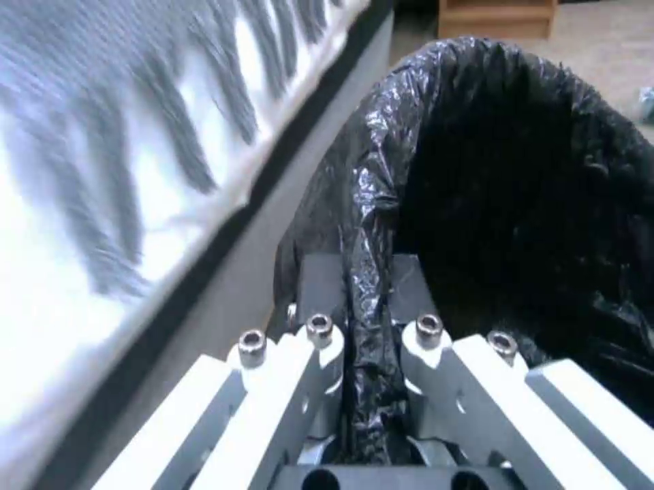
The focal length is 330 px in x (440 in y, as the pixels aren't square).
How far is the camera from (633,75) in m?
0.960

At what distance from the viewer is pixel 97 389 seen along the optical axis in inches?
11.18

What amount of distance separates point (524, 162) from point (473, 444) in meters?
0.141

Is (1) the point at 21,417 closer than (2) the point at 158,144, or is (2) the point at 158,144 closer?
(1) the point at 21,417

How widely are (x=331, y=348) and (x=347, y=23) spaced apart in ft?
2.025

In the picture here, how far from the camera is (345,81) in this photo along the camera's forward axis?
74.0 cm

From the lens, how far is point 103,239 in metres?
0.225

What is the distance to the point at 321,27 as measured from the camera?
44.3cm

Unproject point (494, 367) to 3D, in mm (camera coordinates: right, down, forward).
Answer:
(38, 21, 77)

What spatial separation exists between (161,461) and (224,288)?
405 millimetres

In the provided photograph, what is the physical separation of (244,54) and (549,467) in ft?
1.071

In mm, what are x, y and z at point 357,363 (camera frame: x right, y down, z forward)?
(8, 25, 97)

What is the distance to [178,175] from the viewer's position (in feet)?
0.884

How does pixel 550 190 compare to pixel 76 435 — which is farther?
pixel 76 435

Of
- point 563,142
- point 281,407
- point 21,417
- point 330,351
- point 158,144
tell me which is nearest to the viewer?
point 281,407

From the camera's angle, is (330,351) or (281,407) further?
(330,351)

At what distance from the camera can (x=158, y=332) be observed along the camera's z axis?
34.5cm

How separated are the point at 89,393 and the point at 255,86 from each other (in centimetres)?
25.1

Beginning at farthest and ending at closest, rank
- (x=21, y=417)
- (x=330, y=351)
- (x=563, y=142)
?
(x=21, y=417) > (x=563, y=142) > (x=330, y=351)

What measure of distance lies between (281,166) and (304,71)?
141 millimetres

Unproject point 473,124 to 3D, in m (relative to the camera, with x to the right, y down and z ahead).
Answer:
(0.073, -0.047, 0.167)

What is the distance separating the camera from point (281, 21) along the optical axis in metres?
0.358

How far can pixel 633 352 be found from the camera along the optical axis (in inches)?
6.76
